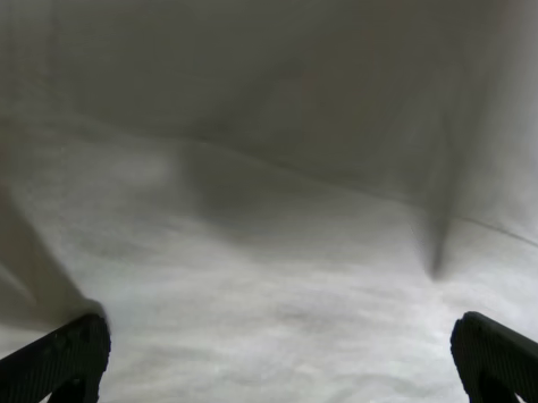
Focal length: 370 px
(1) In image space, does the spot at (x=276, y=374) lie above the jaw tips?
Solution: no
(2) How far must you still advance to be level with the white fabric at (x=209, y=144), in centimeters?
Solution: 1.0 centimeters
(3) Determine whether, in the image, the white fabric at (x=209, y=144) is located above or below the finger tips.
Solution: above
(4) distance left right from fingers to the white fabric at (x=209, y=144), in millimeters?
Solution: left by 15 millimeters
